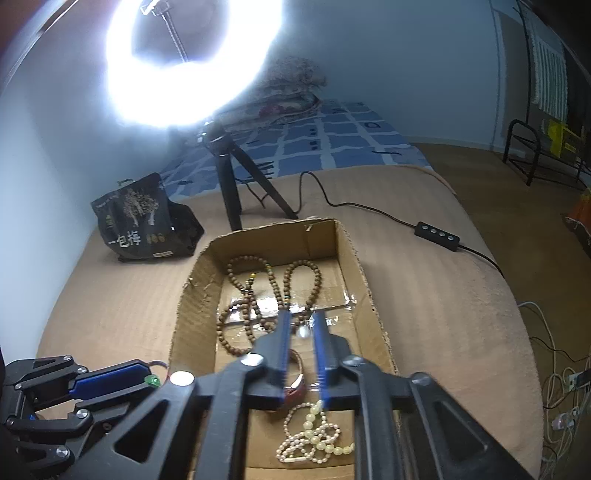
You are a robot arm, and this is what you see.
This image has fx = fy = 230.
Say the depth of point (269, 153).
around 66.8 centimeters
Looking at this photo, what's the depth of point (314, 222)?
around 26.0 centimeters
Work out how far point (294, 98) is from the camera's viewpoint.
around 83.3 centimeters
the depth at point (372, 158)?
around 51.5 centimeters
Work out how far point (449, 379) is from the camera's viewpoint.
around 16.2 centimeters
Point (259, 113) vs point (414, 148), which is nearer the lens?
point (414, 148)
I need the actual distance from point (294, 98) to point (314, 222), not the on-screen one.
around 88.0 centimeters
